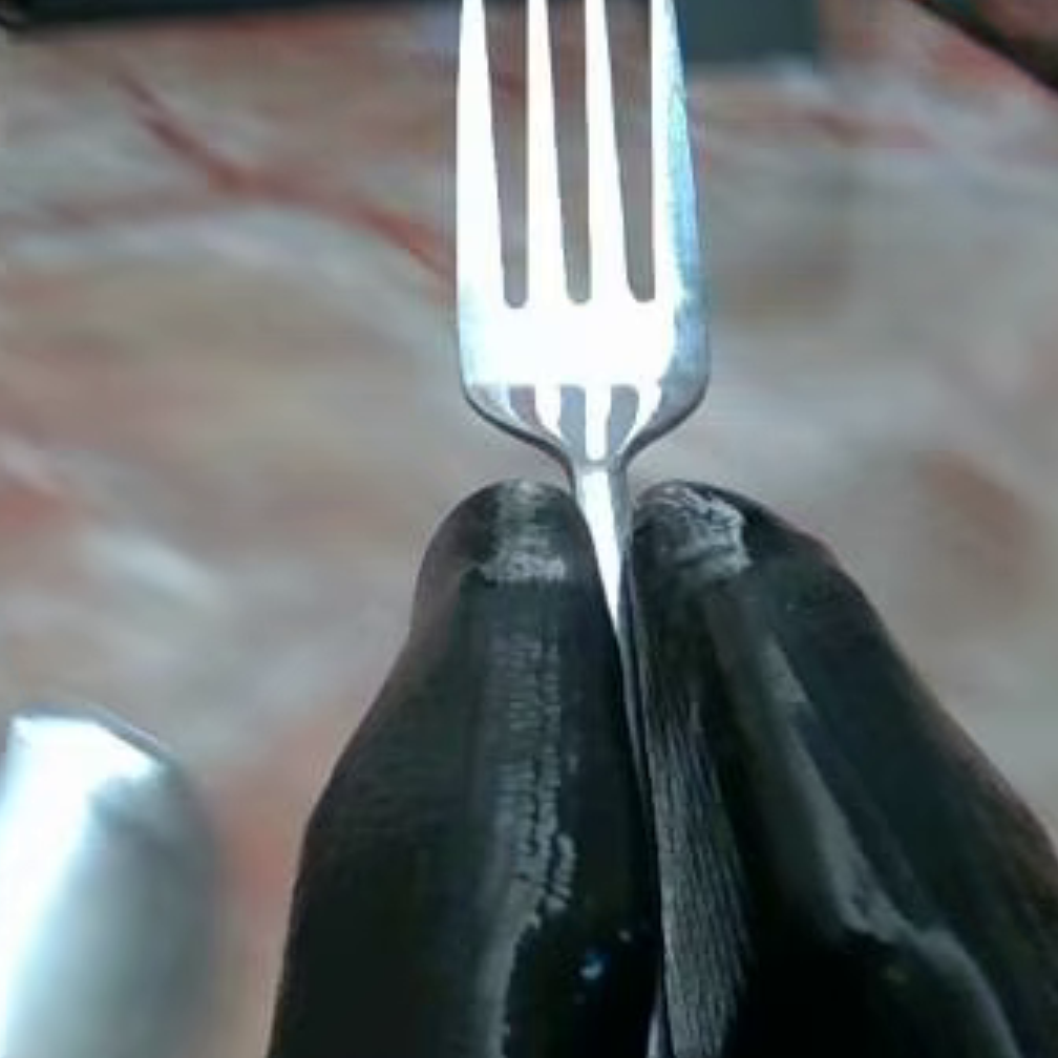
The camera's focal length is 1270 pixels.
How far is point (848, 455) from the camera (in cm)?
30.6
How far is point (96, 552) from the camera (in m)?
0.28
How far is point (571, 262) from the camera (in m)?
0.13
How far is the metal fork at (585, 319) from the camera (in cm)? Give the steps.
True size ≈ 2.3 cm
Edges: (461, 329), (702, 310)
Size in pixels = √((702 - 461)² + (329 - 310)²) = 242 px
Depth = focal length · true size / size in pixels = 1270 · 2.3 / 242 = 12.1 cm
